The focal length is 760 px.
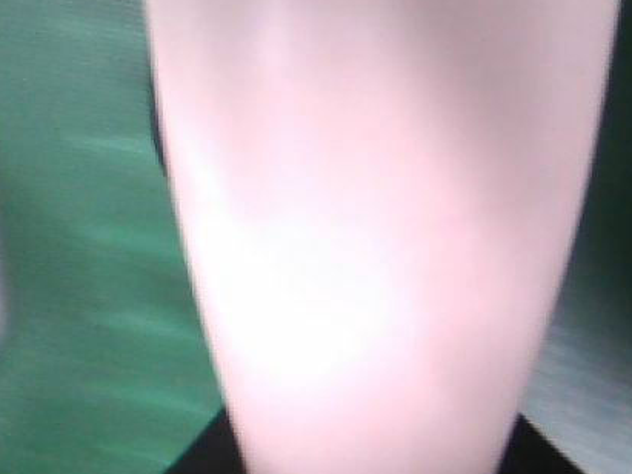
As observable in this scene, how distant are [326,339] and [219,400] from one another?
103 millimetres

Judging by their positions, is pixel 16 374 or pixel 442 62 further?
pixel 16 374

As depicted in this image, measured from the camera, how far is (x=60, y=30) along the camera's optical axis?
5.28 inches

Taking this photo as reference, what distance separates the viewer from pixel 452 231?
0.235 ft

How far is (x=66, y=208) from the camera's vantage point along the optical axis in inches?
6.01

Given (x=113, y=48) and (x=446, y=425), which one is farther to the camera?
(x=113, y=48)

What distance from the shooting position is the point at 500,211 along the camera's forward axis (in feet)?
0.238

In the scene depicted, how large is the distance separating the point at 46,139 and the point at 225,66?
0.087 meters

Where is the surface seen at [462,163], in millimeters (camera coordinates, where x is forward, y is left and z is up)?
(70, -14, 7)

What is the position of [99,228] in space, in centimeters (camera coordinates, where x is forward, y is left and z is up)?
(15.4, 4.3, 0.2)

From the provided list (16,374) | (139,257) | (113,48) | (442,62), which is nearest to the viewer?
(442,62)

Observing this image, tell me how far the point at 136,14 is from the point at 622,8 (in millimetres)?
92

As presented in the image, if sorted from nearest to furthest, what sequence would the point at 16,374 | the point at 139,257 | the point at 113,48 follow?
the point at 113,48, the point at 139,257, the point at 16,374

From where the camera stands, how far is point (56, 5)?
0.132m

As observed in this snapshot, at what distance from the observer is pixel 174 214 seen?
151 millimetres

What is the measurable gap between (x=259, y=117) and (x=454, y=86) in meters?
0.018

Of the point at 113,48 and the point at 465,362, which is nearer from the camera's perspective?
the point at 465,362

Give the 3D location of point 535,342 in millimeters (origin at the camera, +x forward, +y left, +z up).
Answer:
(82, -24, -11)

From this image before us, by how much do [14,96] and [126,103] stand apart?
2.1 cm

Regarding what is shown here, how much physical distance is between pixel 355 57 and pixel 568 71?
0.070ft

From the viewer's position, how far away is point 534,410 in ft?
0.549

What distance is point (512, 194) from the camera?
0.073 meters

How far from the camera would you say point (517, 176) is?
0.072 meters
